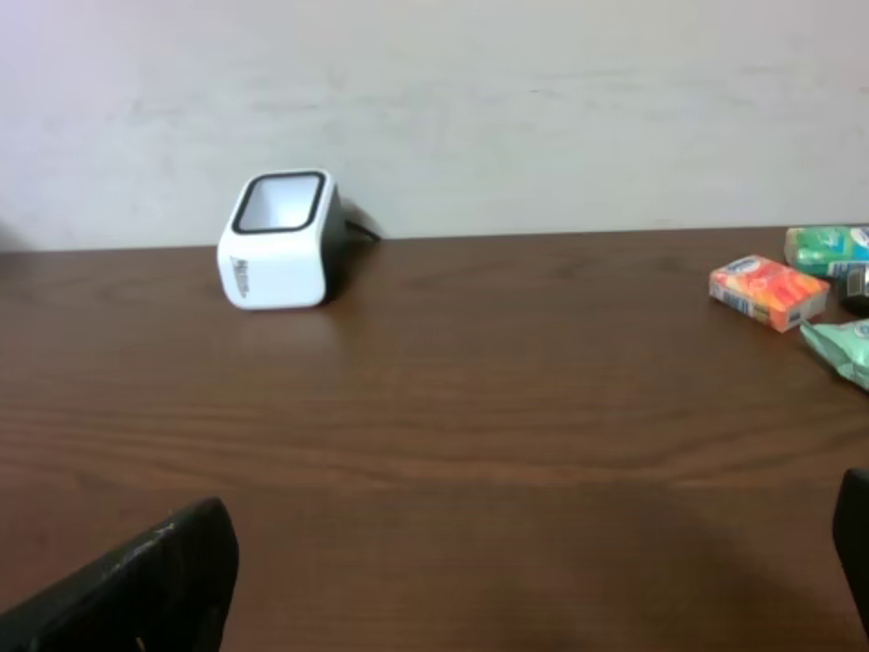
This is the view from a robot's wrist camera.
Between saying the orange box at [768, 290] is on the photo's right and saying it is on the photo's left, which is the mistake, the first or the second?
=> The second.
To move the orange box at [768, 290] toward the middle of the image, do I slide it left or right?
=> Left.
